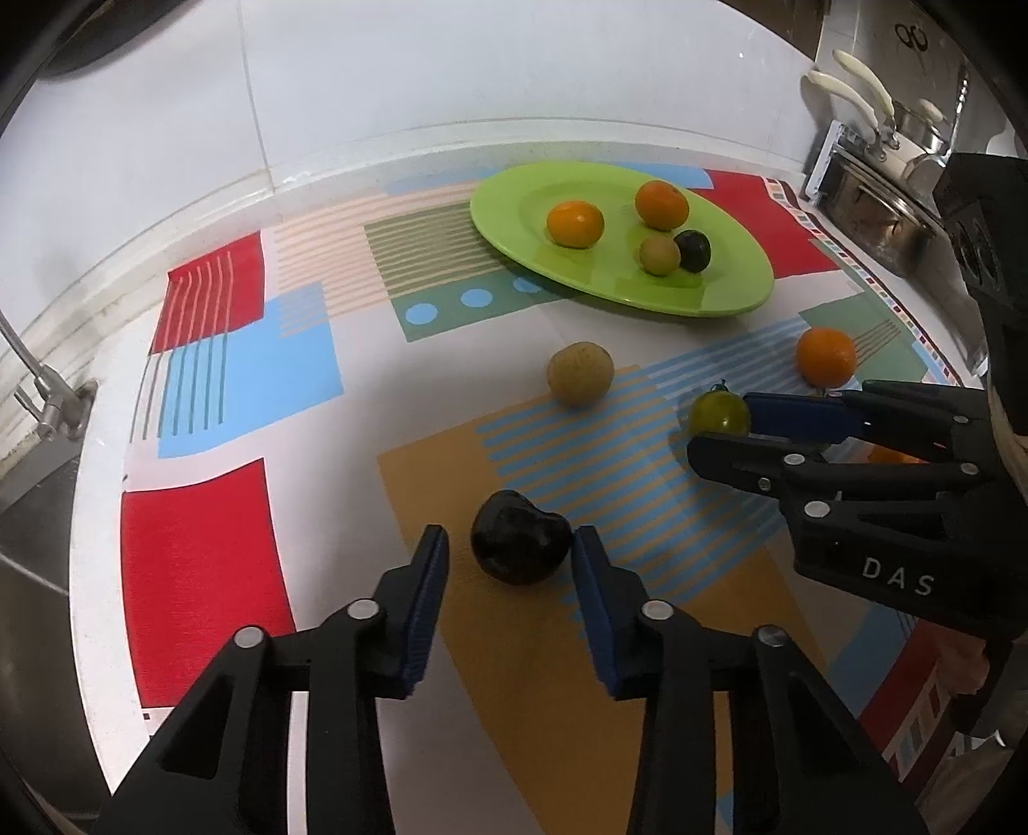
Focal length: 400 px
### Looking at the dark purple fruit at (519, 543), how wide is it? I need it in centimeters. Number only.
2.9

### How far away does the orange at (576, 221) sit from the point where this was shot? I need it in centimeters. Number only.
20.8

